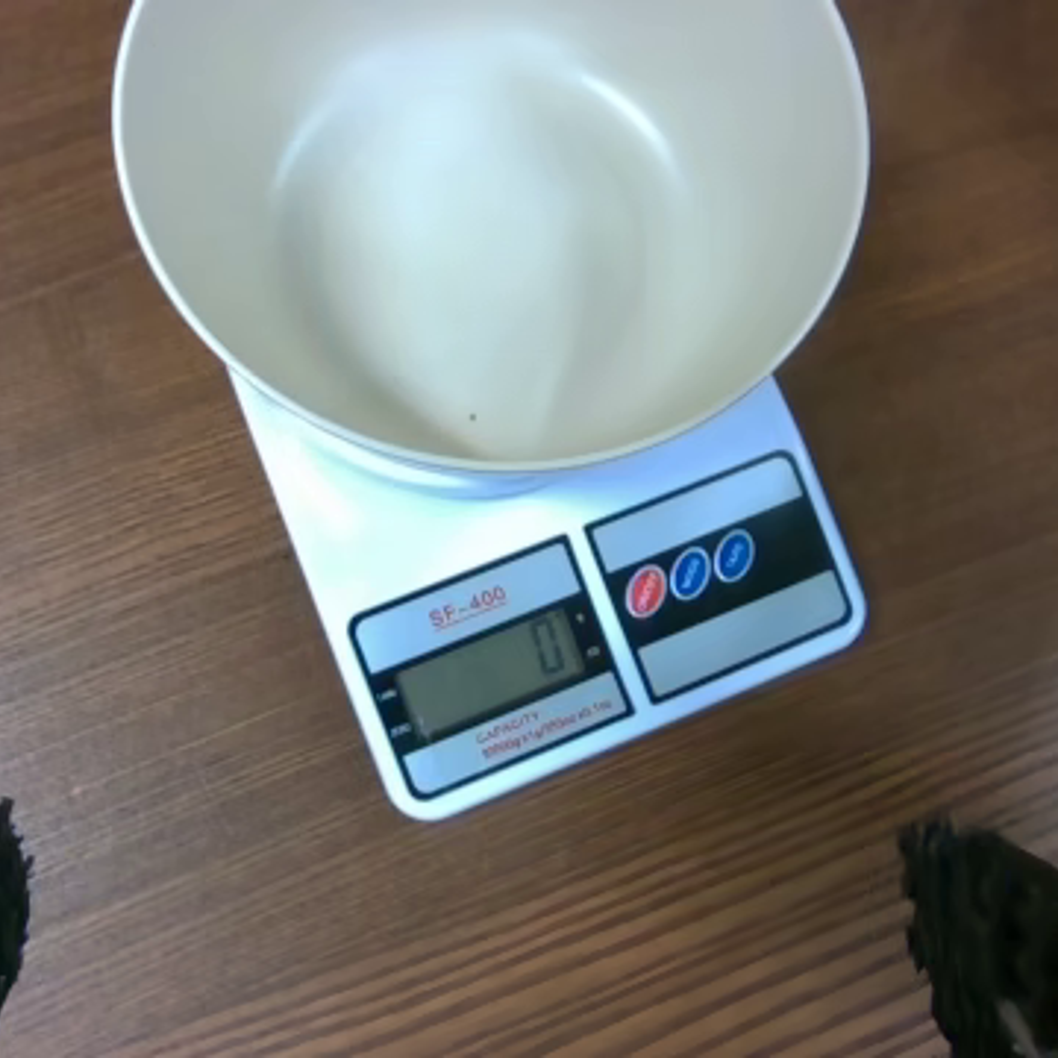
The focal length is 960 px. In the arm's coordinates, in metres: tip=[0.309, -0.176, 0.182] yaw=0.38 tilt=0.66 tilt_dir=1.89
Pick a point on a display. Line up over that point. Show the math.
Display: pixel (518, 662)
Going straight down, the gripper lands at: (453, 778)
Gap right in the picture ≈ 0.018 m
Gap up in the picture ≈ 0.033 m
Picture right, in the arm's axes = (cos(yaw), sin(yaw)) = (cos(0.38), sin(0.38)) = (0.929, 0.371)
Picture up, in the arm's axes = (-sin(yaw), cos(yaw)) = (-0.371, 0.929)
Move = gap right × picture right + gap up × picture up = 0.018 × (0.929, 0.371) + 0.033 × (-0.371, 0.929) = (0.004, 0.037) m
Target = tip + move = (0.309, -0.176) + (0.004, 0.037) = (0.313, -0.139) m
Distance to move = √(0.004² + 0.037²) = 0.037 m
Lined up before the move (within 0.02 m)? 0.037 ≥ 0.02, so no
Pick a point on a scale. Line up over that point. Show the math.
Scale: pixel (562, 603)
Going straight down, the gripper lands at: (453, 778)
Gap right in the picture ≈ 0.030 m
Gap up in the picture ≈ 0.049 m
Picture right, in the arm's axes = (cos(yaw), sin(yaw)) = (cos(0.38), sin(0.38)) = (0.929, 0.371)
Picture up, in the arm's axes = (-sin(yaw), cos(yaw)) = (-0.371, 0.929)
Move = gap right × picture right + gap up × picture up = 0.030 × (0.929, 0.371) + 0.049 × (-0.371, 0.929) = (0.010, 0.057) m
Target = tip + move = (0.309, -0.176) + (0.010, 0.057) = (0.319, -0.119) m
Distance to move = √(0.010² + 0.057²) = 0.058 m
Lined up before the move (within 0.02 m)? 0.058 ≥ 0.02, so no
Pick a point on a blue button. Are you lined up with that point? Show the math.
Blue button: pixel (739, 548)
Going straight down, the gripper lands at: (453, 778)
Gap right in the picture ≈ 0.084 m
Gap up in the picture ≈ 0.067 m
Picture right, in the arm's axes = (cos(yaw), sin(yaw)) = (cos(0.38), sin(0.38)) = (0.929, 0.371)
Picture up, in the arm's axes = (-sin(yaw), cos(yaw)) = (-0.371, 0.929)
Move = gap right × picture right + gap up × picture up = 0.084 × (0.929, 0.371) + 0.067 × (-0.371, 0.929) = (0.053, 0.093) m
Target = tip + move = (0.309, -0.176) + (0.053, 0.093) = (0.362, -0.083) m
Distance to move = √(0.053² + 0.093²) = 0.107 m
Lined up (within 0.02 m)? 0.107 ≥ 0.02, so no
